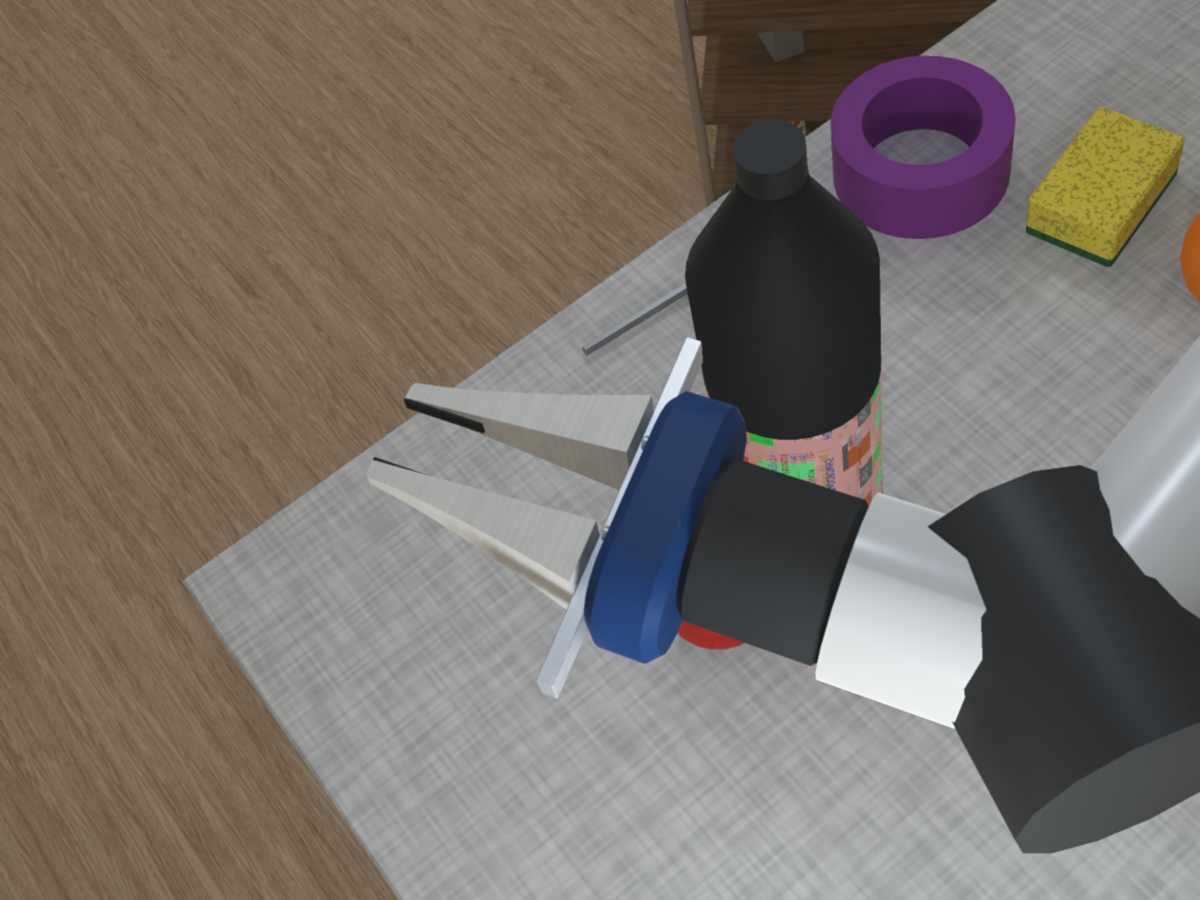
* **the bottle @ (792,317) distance from lens:** 64.2cm
* **distance from the sponge @ (1104,186) to the bottle @ (792,317):** 37.1cm
* **farther target (the sponge @ (1104,186), the point at (10,609)):** The point at (10,609)
* **camera depth of the point at (1181,223):** 93.2cm
